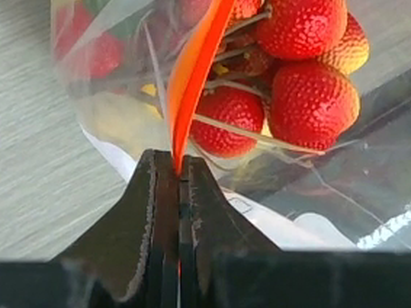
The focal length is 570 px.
- The spot at 311,19 from the spot at 176,240, distance, in cm? Just the number.
= 16.8
- From the camera, how far is the spot at 79,164, in cm? Just the number.
= 37.9
- Seen from the camera, which is farther off, the spot at 176,240 or the spot at 397,301?
= spot at 176,240
- Say whether the spot at 311,19 sits closer to the lens than the spot at 19,83 does. Answer yes or no.
= Yes
